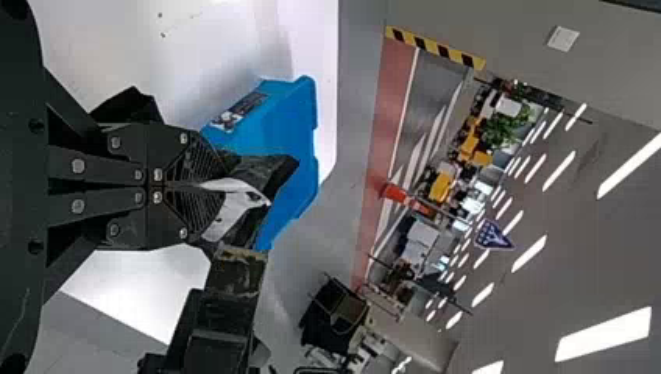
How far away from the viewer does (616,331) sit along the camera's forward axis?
9.317 feet

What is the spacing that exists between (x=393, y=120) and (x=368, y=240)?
2.602 meters

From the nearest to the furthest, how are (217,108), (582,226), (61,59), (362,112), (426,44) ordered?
(61,59), (217,108), (426,44), (362,112), (582,226)

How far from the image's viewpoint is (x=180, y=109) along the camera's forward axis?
0.422 metres

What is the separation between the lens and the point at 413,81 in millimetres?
3900

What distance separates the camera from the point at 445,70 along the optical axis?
15.850 ft

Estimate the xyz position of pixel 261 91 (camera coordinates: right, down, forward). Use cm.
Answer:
(-10.3, -14.0, 49.9)

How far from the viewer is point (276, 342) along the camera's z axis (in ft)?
13.719

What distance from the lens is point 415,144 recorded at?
5.537m

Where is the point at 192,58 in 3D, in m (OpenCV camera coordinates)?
(-0.166, -0.153, 0.403)

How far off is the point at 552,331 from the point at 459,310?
11.357 feet

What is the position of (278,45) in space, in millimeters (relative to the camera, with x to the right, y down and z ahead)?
(-81, -217, 520)

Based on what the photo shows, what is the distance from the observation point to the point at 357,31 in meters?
2.314

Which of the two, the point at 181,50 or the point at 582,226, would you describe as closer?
the point at 181,50

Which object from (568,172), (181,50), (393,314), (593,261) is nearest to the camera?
(181,50)

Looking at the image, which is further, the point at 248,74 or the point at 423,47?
the point at 423,47

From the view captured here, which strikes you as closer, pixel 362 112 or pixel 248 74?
pixel 248 74

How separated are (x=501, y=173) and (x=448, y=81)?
4.890m

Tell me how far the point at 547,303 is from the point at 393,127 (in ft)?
9.509

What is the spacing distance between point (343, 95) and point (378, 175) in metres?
2.055

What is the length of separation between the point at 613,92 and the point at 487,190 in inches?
290.32

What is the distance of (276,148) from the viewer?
2.112 feet

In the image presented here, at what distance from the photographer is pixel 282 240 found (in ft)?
9.667
